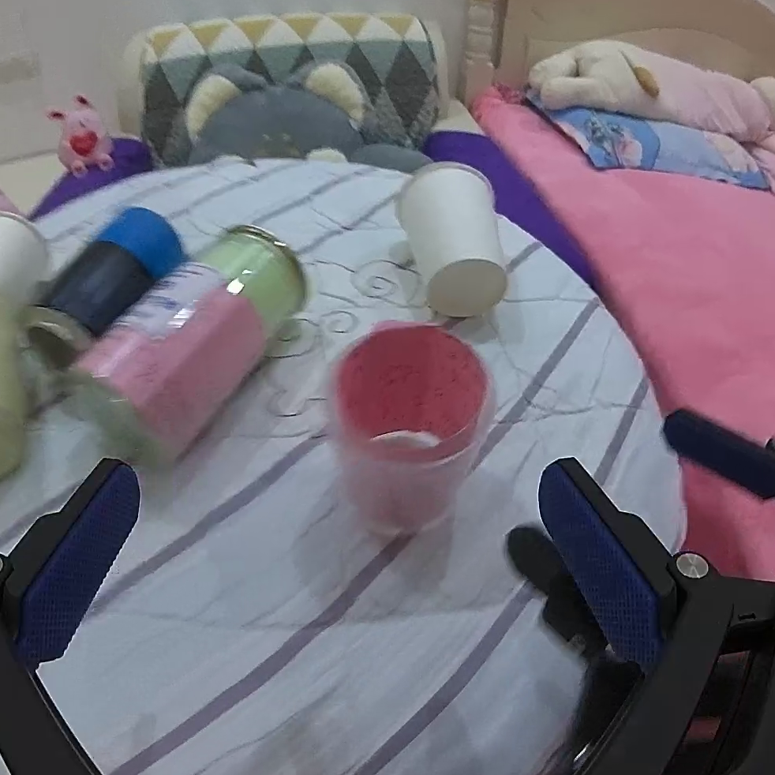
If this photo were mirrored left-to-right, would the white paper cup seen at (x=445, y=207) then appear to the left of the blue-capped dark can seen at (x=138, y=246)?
yes
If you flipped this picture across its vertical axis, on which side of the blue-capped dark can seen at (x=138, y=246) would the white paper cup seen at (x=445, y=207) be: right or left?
left
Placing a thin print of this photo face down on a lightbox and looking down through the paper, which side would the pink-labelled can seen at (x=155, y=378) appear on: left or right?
right
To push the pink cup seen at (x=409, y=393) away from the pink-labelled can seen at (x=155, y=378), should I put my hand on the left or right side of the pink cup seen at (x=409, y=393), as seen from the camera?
left
